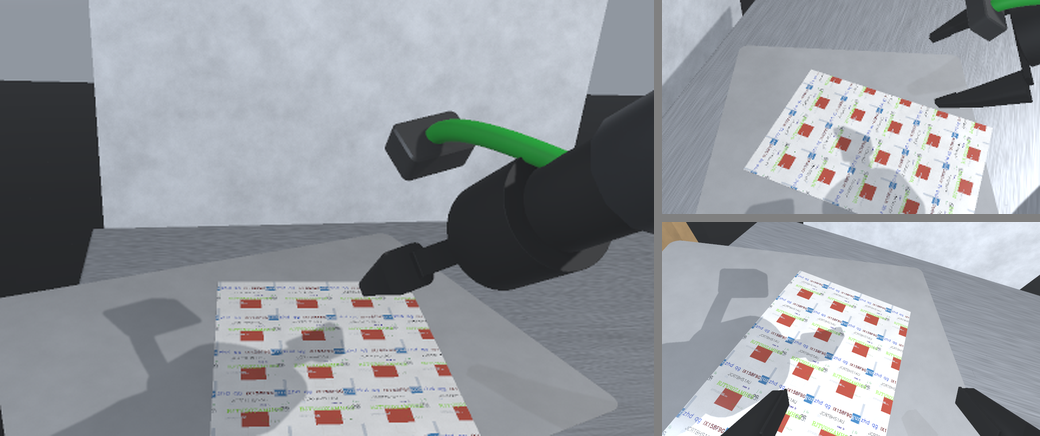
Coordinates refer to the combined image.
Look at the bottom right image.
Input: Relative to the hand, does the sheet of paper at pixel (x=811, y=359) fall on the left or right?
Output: Left
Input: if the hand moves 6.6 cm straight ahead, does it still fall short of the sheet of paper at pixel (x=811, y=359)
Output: Yes
